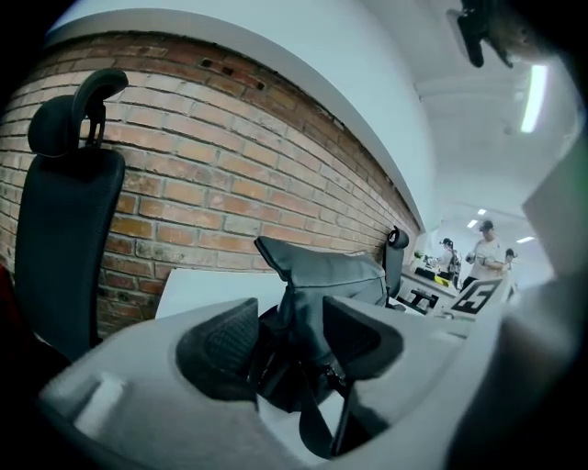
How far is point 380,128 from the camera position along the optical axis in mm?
476

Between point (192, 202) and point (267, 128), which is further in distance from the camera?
point (267, 128)

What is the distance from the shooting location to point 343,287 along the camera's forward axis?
0.138 m

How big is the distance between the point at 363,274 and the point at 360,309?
0.514 ft

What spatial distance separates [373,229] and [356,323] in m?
0.995

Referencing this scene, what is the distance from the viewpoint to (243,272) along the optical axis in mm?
453

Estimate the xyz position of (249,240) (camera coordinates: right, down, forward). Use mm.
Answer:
(-146, 26, 440)

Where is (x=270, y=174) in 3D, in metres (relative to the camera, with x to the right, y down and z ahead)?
(-0.076, -0.189, 0.425)

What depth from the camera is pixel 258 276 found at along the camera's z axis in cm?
46.7

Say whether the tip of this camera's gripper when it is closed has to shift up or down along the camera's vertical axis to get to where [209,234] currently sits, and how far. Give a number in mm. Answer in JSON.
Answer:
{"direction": "up", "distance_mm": 49}

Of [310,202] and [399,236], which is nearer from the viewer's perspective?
[310,202]

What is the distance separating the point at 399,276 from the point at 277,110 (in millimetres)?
1431

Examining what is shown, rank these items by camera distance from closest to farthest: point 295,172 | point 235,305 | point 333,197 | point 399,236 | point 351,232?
point 235,305
point 295,172
point 333,197
point 351,232
point 399,236

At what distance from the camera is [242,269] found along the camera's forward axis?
1.468ft

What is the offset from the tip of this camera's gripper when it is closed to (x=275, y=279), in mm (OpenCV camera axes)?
(-77, 117, 378)

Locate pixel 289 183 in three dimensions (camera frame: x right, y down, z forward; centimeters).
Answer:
(-1.5, -17.6, 47.0)

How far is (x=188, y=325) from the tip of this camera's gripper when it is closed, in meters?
0.085

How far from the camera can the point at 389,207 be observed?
38.93 inches

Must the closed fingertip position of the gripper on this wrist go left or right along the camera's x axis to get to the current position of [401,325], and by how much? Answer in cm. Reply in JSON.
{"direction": "right", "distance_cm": 4.0}

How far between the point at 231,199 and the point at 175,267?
0.868 feet

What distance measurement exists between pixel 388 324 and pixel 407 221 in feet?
6.282

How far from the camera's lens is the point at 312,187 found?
20.81 inches

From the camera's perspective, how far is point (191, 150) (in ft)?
0.936

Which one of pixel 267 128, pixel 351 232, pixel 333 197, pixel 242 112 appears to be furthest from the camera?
pixel 351 232

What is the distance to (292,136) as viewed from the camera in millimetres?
428

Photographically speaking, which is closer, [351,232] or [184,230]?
[184,230]

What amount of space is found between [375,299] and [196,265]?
45.4cm
